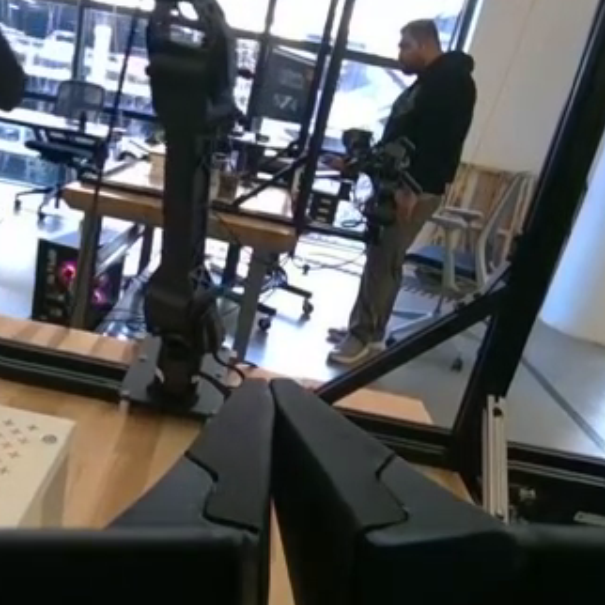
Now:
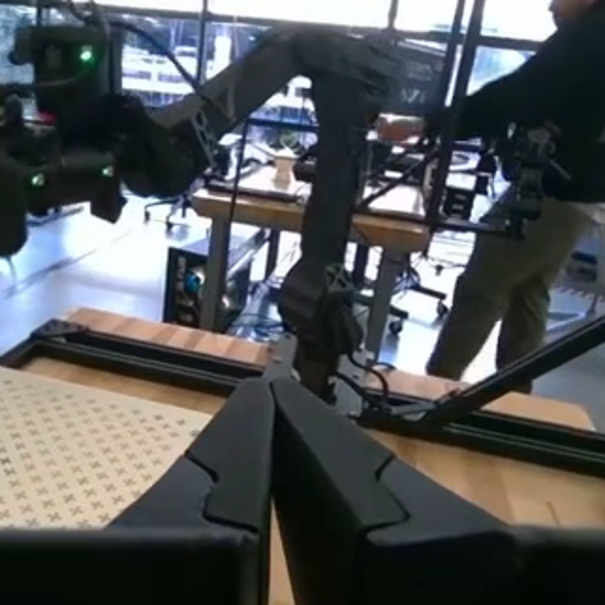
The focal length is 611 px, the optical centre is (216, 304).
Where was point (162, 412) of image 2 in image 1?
[12, 417]
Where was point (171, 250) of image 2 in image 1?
[42, 242]
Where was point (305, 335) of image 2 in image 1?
[170, 335]
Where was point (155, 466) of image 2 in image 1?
[2, 475]
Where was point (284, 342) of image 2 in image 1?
[149, 341]
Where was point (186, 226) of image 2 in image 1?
[60, 217]
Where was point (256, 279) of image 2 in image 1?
[129, 273]
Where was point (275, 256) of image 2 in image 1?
[149, 251]
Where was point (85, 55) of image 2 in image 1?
moved
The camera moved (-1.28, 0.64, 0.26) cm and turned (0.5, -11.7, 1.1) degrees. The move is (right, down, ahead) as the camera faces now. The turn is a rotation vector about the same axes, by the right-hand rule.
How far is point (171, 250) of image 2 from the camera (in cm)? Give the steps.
Match in image 1: (42, 242)
Lens distortion: small
Corrected for the turn = (42, 242) rotated by (-0.5, 11.7, -1.1) degrees = (170, 252)
Parallax in y = 252 - 250 = 2 px, too small to triangulate
Estimated depth: about 284.6 cm
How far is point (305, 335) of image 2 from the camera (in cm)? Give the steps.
Match in image 1: (170, 335)
Lens distortion: small
Corrected for the turn = (170, 335) rotated by (-0.5, 11.7, -1.1) degrees = (296, 340)
Parallax in x = 296 - 305 = -9 px, too small to triangulate
Estimated depth: about 72.3 cm
